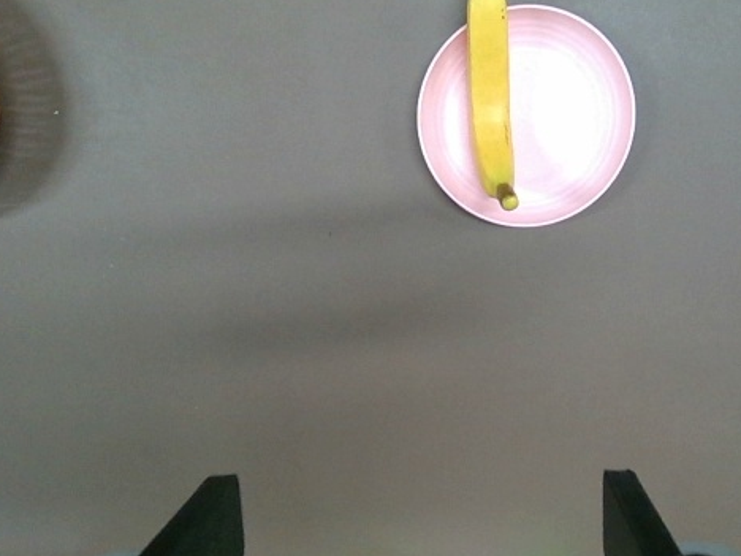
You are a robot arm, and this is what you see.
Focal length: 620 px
Question: From the gripper's perspective, how far above or below its aim is the banana at pixel 485,3? (Unit: centimeters) Tell me briefly.
Answer: Just 22.6 centimetres up.

Question: Along the approach direction, how far must the gripper still advance to reach the banana at pixel 485,3? (Unit: centimeters) Tell me briefly.
Answer: Still 35.7 centimetres.

Question: how far left-right is the banana at pixel 485,3 relative to the hand
(Unit: centimeters) Tell me briefly.
Answer: My estimate is 3.2 centimetres to the right.

